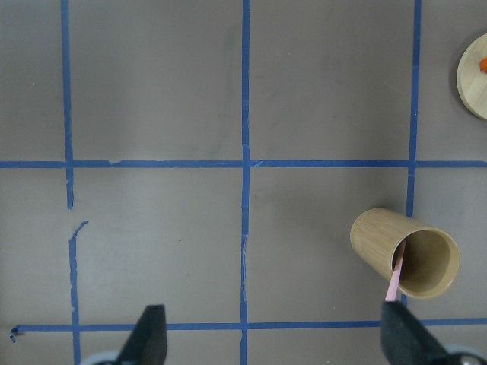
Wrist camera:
**Question:** so is the tan wooden cylinder near 431,254 left of the tool tip or what
(yes/no)
**Answer:** No.

**Question:** To center the gripper on the pale pink chopstick near 391,294, go left or right?
**Answer:** Right.

**Question:** would 40 centimetres of forward travel leave the gripper short of the pale pink chopstick near 391,294
(yes/no)
**Answer:** No.

**Question:** What is the distance between the camera and the tan wooden cylinder near 431,254? Round it.
**Answer:** 43 centimetres.

